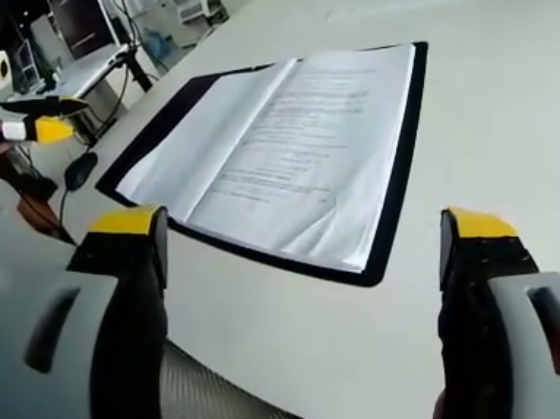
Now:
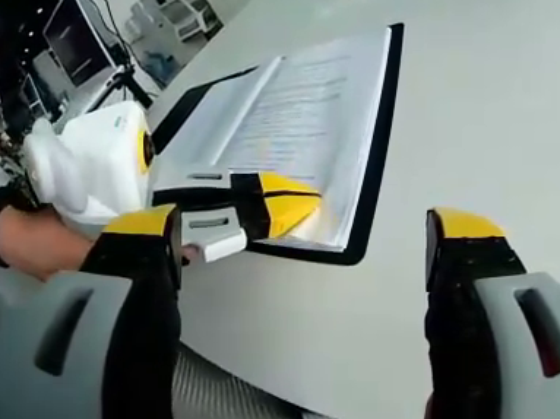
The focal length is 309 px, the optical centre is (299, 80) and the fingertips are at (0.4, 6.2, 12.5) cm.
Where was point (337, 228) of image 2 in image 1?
[355, 247]
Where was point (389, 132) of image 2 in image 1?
[412, 151]
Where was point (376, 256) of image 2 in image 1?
[395, 277]
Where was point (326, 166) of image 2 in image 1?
[344, 181]
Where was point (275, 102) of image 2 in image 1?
[290, 107]
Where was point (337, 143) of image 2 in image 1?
[357, 159]
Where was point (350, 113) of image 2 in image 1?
[371, 129]
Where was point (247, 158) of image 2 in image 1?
[258, 162]
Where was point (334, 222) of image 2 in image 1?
[352, 240]
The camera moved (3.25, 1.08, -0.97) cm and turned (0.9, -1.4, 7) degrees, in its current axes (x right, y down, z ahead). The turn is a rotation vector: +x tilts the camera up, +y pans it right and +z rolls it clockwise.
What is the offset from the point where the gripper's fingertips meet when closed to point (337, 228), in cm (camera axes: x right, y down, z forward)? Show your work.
In image 1: (355, 247)
Lens distortion: too large to triangulate
Depth ~ 19.8 cm
Right of the camera ~ 2.7 cm
Down from the camera ~ 10.4 cm
From the fingertips = (right, down, depth) - fingertips = (2.7, 10.4, 19.8) - (0.4, 6.2, 12.5) = (2.3, 4.2, 7.3) cm
Between the fingers? no
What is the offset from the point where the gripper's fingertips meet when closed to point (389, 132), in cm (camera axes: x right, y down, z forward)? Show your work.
In image 1: (412, 151)
Lens distortion: too large to triangulate
Depth ~ 25.9 cm
Right of the camera ~ 7.9 cm
Down from the camera ~ 4.5 cm
From the fingertips = (right, down, depth) - fingertips = (7.9, 4.5, 25.9) - (0.4, 6.2, 12.5) = (7.5, -1.7, 13.4) cm
Between the fingers? no
